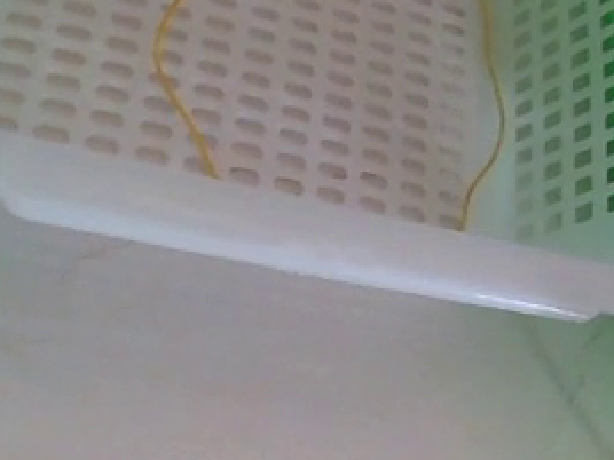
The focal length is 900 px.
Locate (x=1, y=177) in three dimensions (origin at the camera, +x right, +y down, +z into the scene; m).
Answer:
(-0.060, -0.010, 0.183)

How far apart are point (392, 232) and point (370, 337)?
0.360 feet

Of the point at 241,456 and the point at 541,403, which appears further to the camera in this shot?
the point at 541,403

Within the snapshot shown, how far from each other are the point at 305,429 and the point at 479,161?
0.124m

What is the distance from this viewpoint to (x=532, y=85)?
1.119 ft

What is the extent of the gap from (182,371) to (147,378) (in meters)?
0.011

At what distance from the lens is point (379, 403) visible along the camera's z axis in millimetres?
307

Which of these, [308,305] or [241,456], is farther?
[308,305]

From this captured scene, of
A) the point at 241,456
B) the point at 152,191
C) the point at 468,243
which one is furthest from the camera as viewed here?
the point at 241,456

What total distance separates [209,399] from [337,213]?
0.106 meters

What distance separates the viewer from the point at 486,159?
34.6 cm

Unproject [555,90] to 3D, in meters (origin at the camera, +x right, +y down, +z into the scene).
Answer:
(0.093, -0.052, 0.330)

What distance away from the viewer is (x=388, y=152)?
333 mm

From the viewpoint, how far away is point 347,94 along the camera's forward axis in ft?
1.101

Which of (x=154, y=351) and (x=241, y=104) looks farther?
(x=241, y=104)

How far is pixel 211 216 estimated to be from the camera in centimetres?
19.5

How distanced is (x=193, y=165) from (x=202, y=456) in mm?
94

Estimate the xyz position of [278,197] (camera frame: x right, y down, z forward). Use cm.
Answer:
(-0.6, -0.7, 20.5)

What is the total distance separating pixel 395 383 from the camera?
311mm

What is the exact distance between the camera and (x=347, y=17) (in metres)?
0.347

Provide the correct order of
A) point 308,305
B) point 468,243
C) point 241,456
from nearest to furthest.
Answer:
1. point 468,243
2. point 241,456
3. point 308,305

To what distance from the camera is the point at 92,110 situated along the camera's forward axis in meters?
0.300

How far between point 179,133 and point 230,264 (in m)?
0.047
